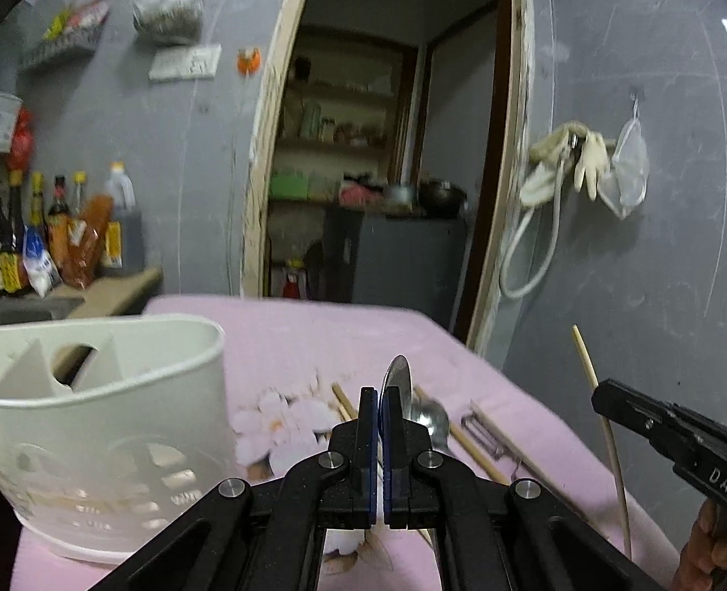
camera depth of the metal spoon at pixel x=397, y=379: 130mm
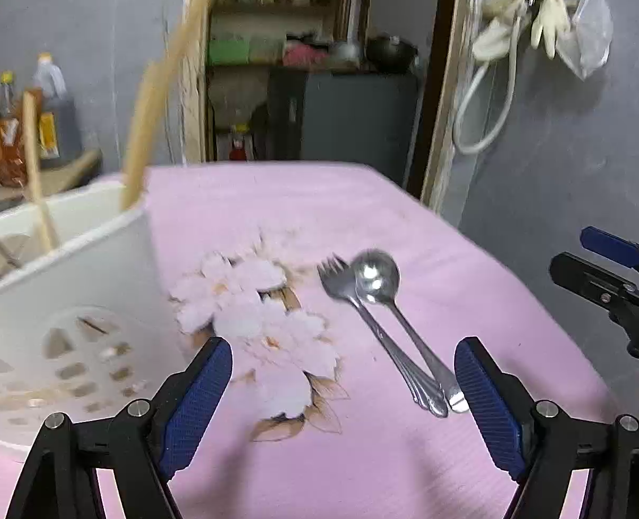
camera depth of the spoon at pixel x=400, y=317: 249mm
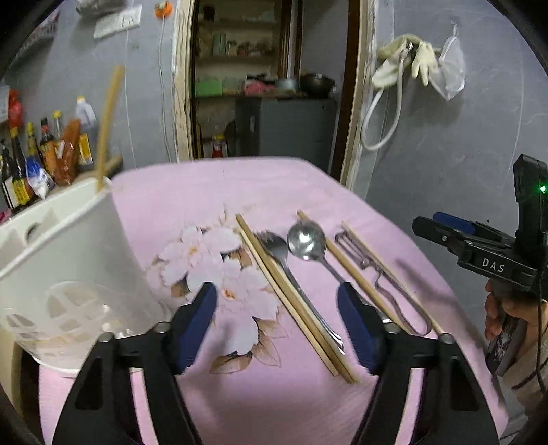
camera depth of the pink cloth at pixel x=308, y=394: 115mm
